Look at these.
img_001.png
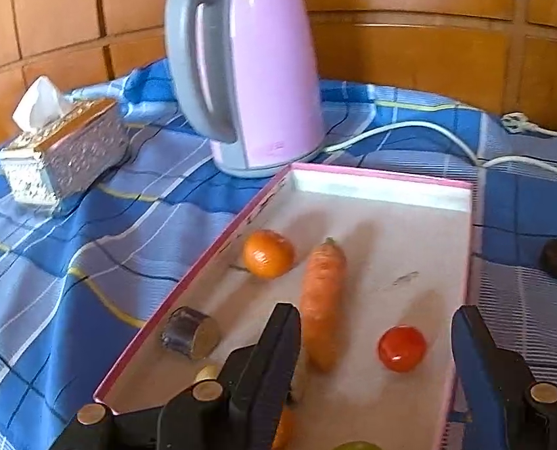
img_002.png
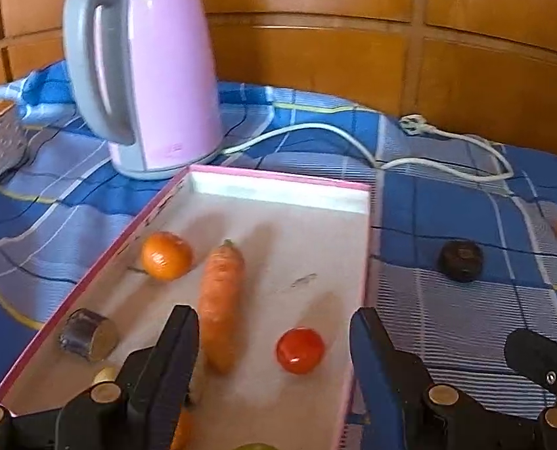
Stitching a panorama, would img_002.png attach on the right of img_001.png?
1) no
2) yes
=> 2)
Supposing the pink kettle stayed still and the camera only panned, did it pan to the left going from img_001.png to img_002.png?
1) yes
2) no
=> 2)
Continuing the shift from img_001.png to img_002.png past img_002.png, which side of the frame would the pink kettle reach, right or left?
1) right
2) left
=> 2)
